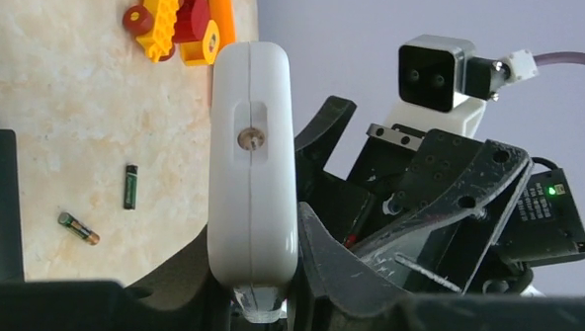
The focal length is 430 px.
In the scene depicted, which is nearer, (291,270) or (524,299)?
(524,299)

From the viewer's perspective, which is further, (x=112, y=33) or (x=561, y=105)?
(x=561, y=105)

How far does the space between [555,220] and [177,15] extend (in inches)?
16.23

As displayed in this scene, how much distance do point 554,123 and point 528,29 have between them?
17.6cm

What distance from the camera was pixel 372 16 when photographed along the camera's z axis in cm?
83.8

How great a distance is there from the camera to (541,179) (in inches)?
11.20

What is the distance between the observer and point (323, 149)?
28.6 centimetres

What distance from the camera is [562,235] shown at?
27.1 centimetres

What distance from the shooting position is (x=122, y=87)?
39.8 cm

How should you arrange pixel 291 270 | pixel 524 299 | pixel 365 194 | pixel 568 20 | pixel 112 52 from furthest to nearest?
pixel 568 20 > pixel 112 52 > pixel 365 194 > pixel 291 270 > pixel 524 299

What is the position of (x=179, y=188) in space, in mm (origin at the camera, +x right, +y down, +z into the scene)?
(-137, 27, 508)

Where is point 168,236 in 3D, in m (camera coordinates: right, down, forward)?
(-0.142, 0.081, 0.481)

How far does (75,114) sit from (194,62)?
0.212 meters

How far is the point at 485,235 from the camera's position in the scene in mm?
217

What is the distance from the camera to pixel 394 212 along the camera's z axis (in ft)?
0.841

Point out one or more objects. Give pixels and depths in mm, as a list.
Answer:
- remote (252, 175): 87 mm

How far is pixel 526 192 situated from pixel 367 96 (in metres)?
0.596

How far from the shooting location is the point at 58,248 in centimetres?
31.7
